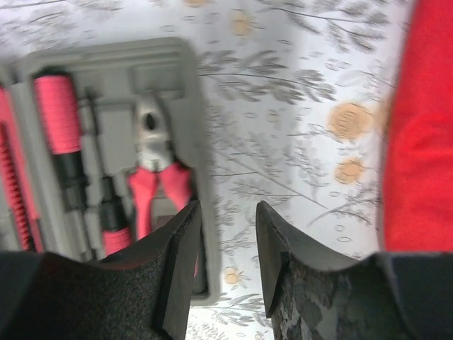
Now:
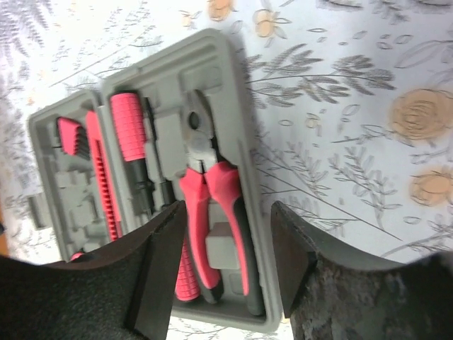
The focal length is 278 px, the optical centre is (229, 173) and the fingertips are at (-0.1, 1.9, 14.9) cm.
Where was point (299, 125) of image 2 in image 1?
[261, 119]
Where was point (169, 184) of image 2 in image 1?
[110, 179]
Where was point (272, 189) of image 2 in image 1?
[233, 172]
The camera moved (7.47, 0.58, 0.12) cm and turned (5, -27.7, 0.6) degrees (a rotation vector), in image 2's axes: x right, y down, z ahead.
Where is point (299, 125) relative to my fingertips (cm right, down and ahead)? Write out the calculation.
Same point in image 1: (261, 119)
Lens distortion: small
Without the rotation = (261, 119) rotated by (-5, 27.7, -0.6) degrees = (416, 135)
Parallax in x = 416 - 299 = 117 px
Pixels from centre = 416 - 229 = 187 px
Depth = (focal length · move right - pixels from centre · move ahead) / parallax = (278 · 7.47 - 187 · 0.12) / 117 = (2076.66 - 22.44) / 117 = 2054.22 / 117 = 17.6 cm
Right of the camera = (x - centre x) · depth / focal length = (299 - 229) · 17.6 / 278 = 4.4 cm
Down from the camera = (y - centre y) · depth / focal length = (125 - 173) · 17.6 / 278 = -3.0 cm
From the fingertips = (right, down, depth) - fingertips = (4.4, -3.0, 17.6) - (-0.1, 1.9, 14.9) = (4.5, -4.9, 2.7) cm
Would closing now pinch that exact spot? no
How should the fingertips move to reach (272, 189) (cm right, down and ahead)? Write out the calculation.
Same point in image 1: (233, 172)
Lens distortion: small
Without the rotation = (233, 172) rotated by (-5, 27.7, -0.6) degrees = (381, 198)
Parallax in x = 381 - 272 = 109 px
Pixels from centre = 381 - 229 = 152 px
Depth = (focal length · move right - pixels from centre · move ahead) / parallax = (278 · 7.47 - 152 · 0.12) / 109 = (2076.66 - 18.24) / 109 = 2058.42 / 109 = 18.9 cm
Right of the camera = (x - centre x) · depth / focal length = (272 - 229) · 18.9 / 278 = 2.9 cm
Down from the camera = (y - centre y) · depth / focal length = (189 - 173) · 18.9 / 278 = 1.1 cm
From the fingertips = (right, down, depth) - fingertips = (2.9, 1.1, 18.9) - (-0.1, 1.9, 14.9) = (3.0, -0.8, 4.0) cm
Would closing now pinch that exact spot? no
